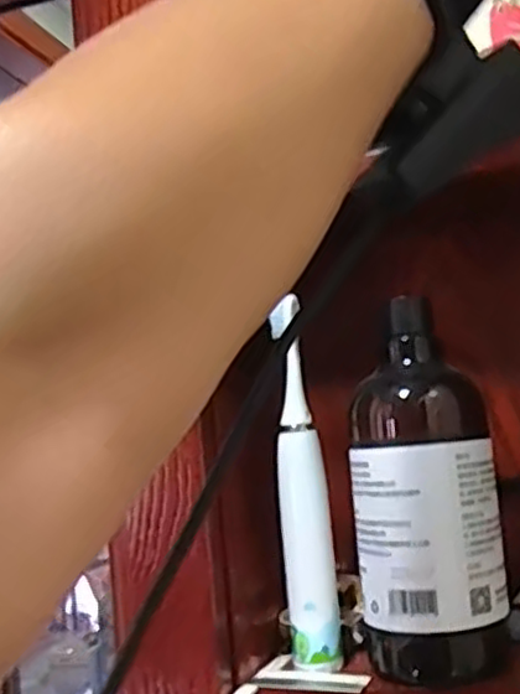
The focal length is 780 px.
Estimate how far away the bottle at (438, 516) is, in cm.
37.6
